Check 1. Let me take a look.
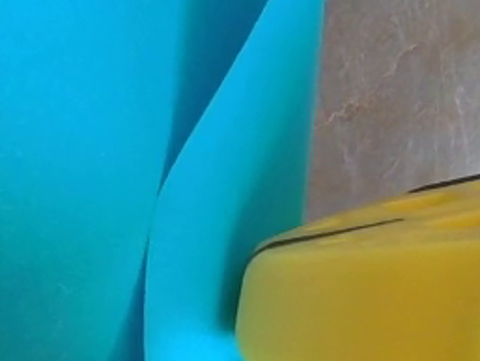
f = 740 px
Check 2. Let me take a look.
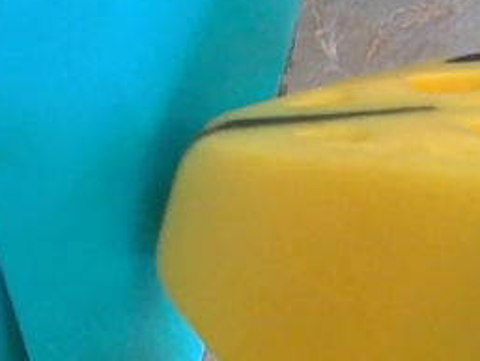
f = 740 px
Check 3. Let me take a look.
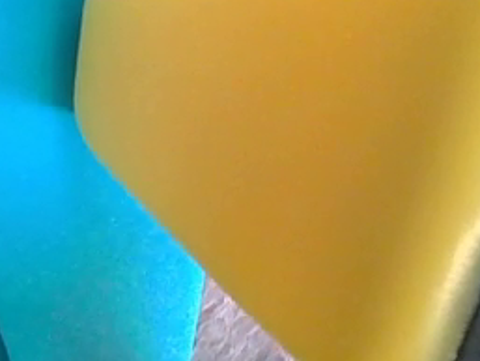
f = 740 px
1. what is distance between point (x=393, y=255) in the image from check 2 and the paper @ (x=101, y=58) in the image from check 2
1.1 inches
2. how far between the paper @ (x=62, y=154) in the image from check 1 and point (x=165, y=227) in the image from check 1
0.7 inches
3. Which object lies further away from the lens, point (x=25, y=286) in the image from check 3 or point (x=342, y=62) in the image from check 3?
point (x=25, y=286) in the image from check 3
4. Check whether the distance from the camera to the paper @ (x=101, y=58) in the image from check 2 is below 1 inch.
no
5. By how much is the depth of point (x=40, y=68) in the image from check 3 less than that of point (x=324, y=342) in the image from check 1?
1.2 inches
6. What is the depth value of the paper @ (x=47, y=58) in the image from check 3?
2.4 inches
